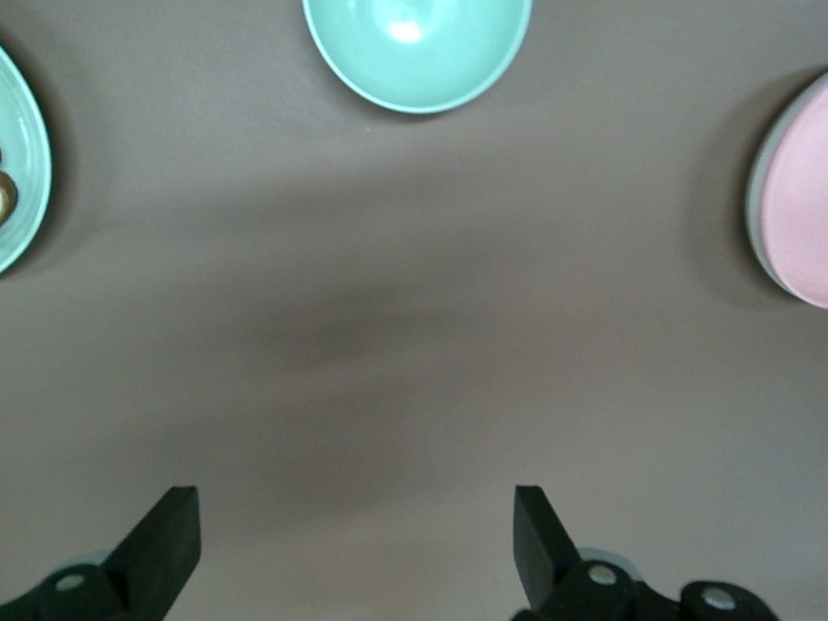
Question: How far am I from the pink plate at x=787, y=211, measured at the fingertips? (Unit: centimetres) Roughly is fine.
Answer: 44 centimetres

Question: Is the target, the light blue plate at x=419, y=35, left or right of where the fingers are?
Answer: Right

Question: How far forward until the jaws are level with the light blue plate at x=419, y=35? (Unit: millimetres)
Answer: 207 millimetres

